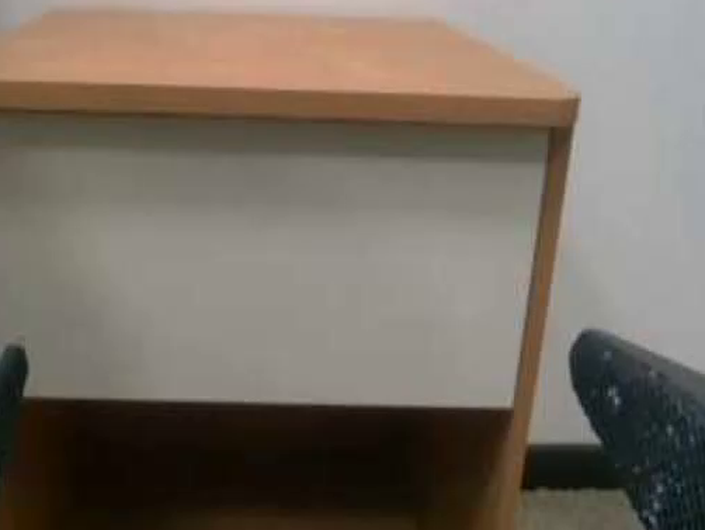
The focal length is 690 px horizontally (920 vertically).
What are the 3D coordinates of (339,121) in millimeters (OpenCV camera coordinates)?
(-10, -65, 426)

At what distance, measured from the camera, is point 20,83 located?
38.4 centimetres

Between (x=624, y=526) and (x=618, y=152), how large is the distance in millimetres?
326

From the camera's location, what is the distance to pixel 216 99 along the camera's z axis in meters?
0.401

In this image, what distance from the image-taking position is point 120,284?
1.433 ft

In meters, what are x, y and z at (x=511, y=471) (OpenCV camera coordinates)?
(0.116, 0.117, 0.530)

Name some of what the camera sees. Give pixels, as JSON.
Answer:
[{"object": "table", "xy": [245, 63]}]

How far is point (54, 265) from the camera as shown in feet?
1.394

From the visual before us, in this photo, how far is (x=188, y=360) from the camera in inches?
18.12

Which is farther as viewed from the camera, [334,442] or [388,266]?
[334,442]

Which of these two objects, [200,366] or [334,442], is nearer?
[200,366]

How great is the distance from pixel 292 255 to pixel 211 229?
2.16 inches

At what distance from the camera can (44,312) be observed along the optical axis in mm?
433

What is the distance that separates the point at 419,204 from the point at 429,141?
0.103 feet

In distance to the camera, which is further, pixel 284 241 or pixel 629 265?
pixel 629 265

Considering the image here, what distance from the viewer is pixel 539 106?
43.6 cm

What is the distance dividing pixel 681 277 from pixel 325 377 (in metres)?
0.569

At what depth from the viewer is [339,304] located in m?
0.465
